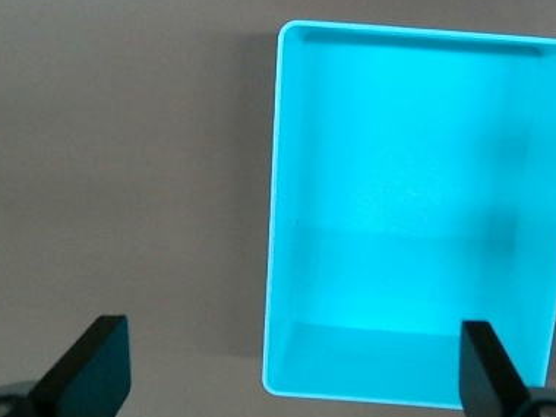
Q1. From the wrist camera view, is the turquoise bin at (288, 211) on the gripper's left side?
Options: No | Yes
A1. Yes

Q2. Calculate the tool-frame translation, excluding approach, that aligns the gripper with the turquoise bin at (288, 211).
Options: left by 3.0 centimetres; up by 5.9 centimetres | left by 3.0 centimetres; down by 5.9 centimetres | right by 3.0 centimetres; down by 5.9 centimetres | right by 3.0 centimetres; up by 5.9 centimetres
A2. left by 3.0 centimetres; down by 5.9 centimetres

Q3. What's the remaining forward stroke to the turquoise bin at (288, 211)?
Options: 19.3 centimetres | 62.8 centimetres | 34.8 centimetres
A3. 34.8 centimetres

